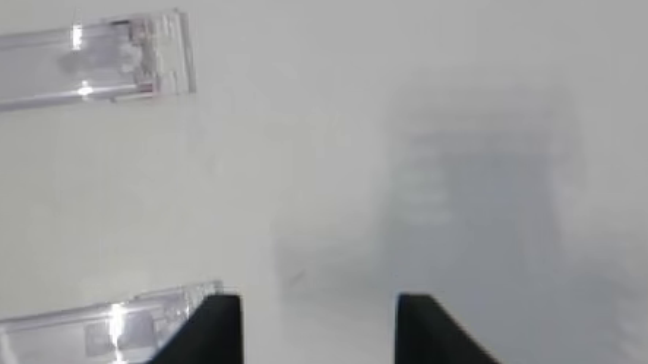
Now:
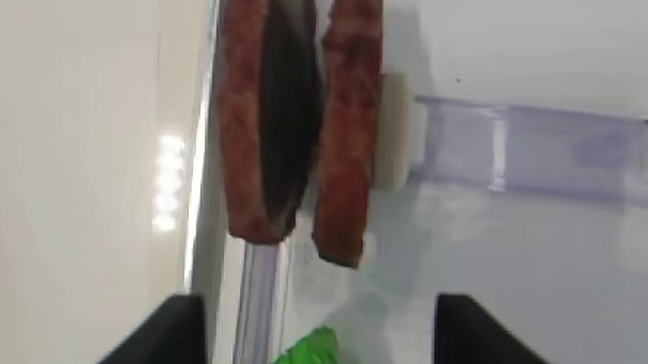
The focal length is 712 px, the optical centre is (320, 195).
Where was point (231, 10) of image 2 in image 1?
out of view
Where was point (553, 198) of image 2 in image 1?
[52, 106]
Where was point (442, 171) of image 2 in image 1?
out of view
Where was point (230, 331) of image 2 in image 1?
out of view
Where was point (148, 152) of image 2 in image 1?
out of view
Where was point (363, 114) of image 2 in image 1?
out of view
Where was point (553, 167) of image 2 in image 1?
[46, 81]
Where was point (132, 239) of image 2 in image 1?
out of view
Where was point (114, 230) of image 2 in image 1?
out of view
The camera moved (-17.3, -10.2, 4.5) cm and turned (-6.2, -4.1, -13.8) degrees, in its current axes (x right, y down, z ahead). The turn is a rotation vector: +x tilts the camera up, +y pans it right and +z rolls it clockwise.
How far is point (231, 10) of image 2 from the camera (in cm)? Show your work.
In image 1: out of view, so can't triangulate
Estimated depth ≈ 19.4 cm
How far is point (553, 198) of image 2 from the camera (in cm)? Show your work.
In image 1: (52, 106)
Lens distortion: small
Corrected for the turn = (52, 106) rotated by (6.2, 4.1, 13.8) degrees = (141, -26)
Shift in x = 141 - 553 = -412 px
Pixels from centre = 141 - 320 = -179 px
Depth = (focal length × move right - pixels from centre × move ahead) / shift = (712 × (-17.3) - (-179) × 4.5) / (-412) = (-12317.6 - (-805.5)) / (-412) = -11512.1 / (-412) = 27.9 cm
